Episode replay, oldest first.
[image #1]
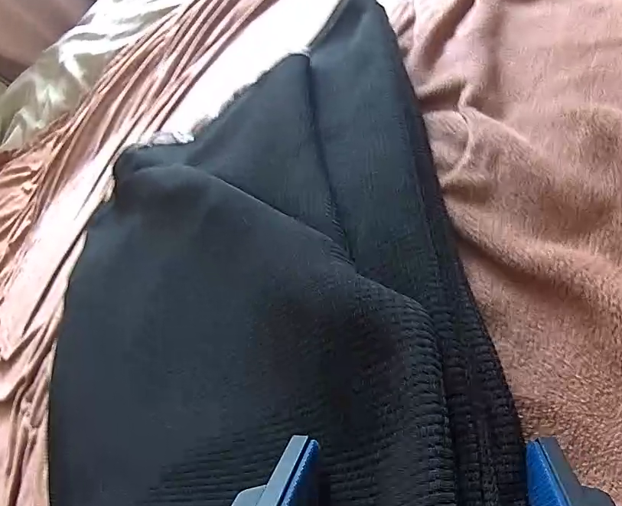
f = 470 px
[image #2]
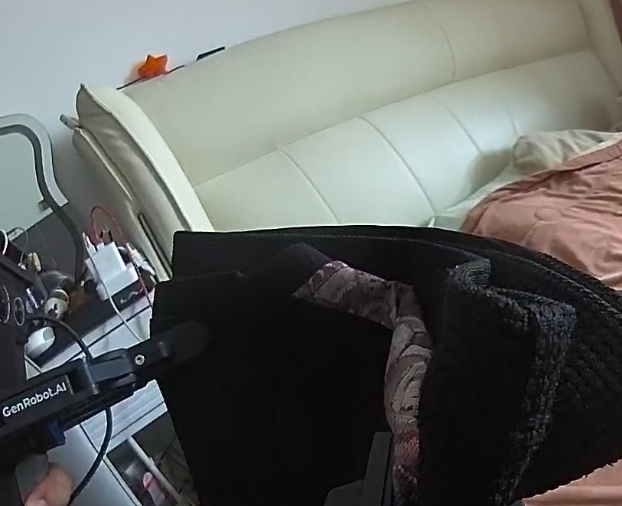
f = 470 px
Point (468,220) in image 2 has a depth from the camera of 1045 millimeters.
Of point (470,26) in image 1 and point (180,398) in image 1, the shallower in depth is point (180,398) in image 1.
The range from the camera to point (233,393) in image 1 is 162 millimeters.
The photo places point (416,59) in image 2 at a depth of 1309 millimeters.
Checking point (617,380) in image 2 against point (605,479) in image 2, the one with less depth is point (617,380) in image 2.
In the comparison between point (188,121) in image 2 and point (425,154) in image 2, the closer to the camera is point (188,121) in image 2.
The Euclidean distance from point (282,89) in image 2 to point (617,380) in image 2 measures 1138 millimeters.
